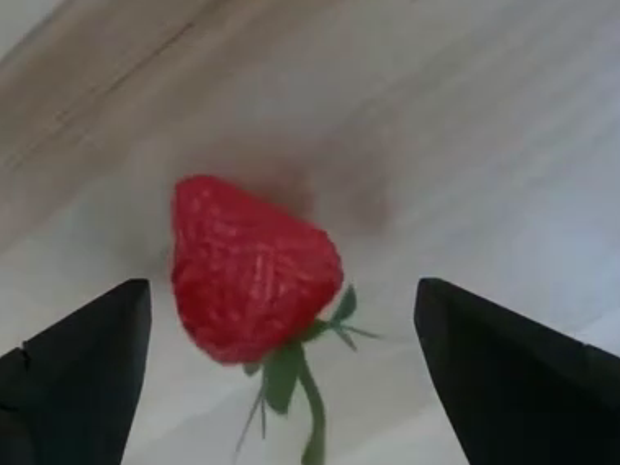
Seen from the camera, the surface at x=265, y=74 lies at a depth of 9 centimetres.
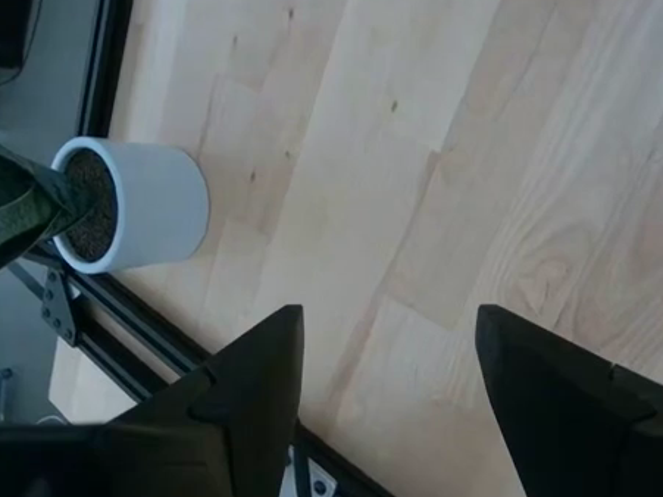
Seen from the camera, the surface at x=249, y=221 lies at a depth of 35 centimetres.
